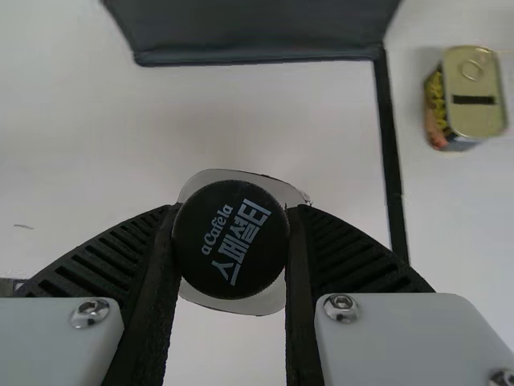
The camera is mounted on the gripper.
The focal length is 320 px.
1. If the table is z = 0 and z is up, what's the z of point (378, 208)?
0 millimetres
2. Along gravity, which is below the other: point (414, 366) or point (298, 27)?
point (298, 27)
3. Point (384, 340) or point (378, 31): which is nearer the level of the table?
point (378, 31)
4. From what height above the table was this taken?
336 millimetres
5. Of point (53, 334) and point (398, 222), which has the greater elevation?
point (53, 334)
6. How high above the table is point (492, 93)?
46 millimetres
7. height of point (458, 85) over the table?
46 millimetres
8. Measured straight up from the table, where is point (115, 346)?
269 millimetres
